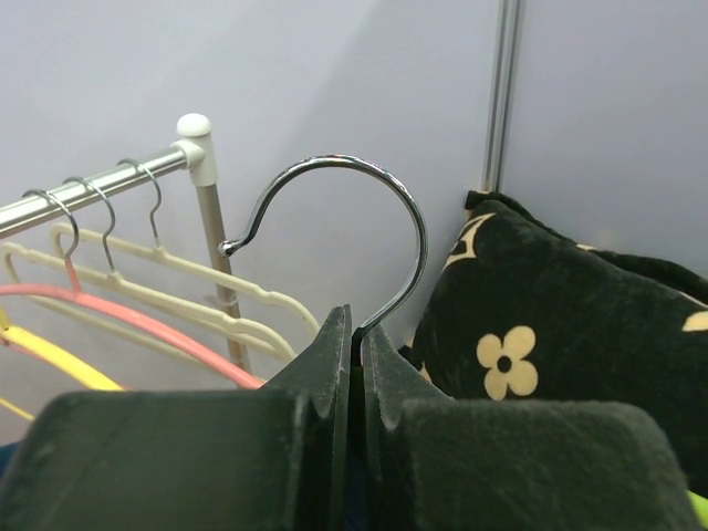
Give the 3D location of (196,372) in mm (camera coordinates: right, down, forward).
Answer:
(-268, 167, 701)

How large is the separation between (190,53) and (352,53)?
0.224 m

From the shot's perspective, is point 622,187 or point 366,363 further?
point 622,187

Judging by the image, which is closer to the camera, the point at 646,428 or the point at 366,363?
the point at 646,428

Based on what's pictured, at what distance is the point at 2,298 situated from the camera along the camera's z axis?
1.678 ft

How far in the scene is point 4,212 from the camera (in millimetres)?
278

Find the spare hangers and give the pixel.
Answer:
(144, 321)

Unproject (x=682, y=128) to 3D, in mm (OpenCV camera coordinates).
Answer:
(432, -189, 574)

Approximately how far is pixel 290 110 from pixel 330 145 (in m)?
0.083

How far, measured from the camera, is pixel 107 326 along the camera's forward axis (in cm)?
59.2

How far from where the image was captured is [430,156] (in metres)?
0.771

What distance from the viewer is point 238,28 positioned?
0.527 m

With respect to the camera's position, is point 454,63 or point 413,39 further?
point 454,63

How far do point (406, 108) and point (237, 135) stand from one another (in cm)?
28.3

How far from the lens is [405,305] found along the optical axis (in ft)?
2.948

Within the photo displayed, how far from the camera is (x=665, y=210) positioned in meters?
0.623

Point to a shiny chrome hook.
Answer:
(343, 163)

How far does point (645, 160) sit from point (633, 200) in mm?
62

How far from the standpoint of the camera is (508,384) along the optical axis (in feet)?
1.992
